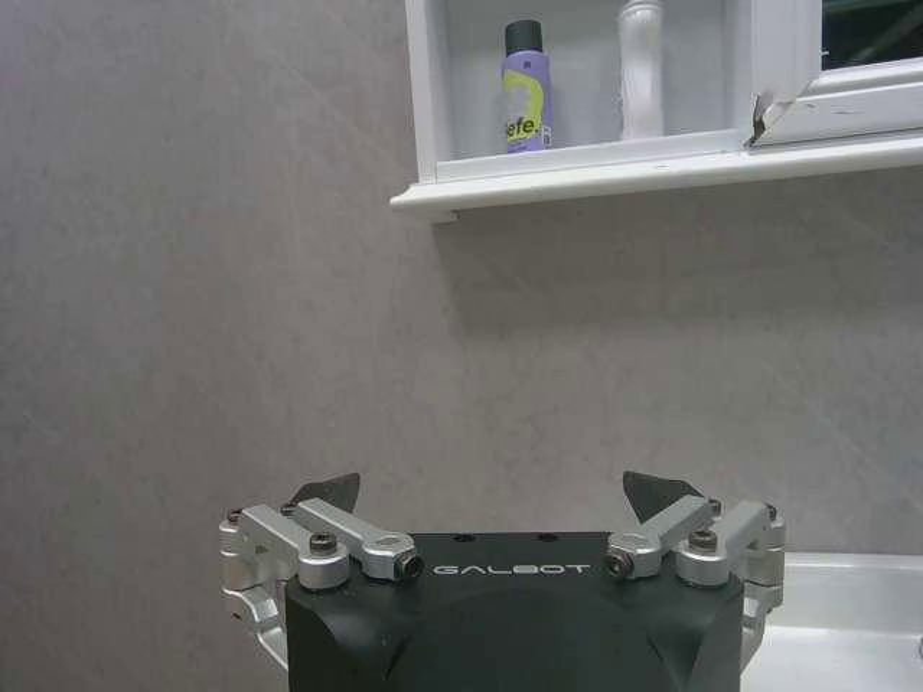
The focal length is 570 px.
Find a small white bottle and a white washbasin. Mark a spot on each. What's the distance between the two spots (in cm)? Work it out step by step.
Small white bottle: at (642, 51), depth ≈ 47.6 cm
White washbasin: at (844, 633), depth ≈ 52.8 cm
Offset across the image ≈ 56.2 cm
Depth offset = 52.8 - 47.6 = 5.2 cm
Distance = sqrt(offset across the image^2 + depth offset^2) = sqrt(56.2^2 + 5.2^2) = 56.4 cm
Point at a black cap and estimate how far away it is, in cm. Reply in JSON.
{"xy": [524, 35], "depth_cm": 49.6}
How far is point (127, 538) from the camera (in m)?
0.741
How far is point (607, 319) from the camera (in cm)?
57.8
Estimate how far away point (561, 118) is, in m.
0.558
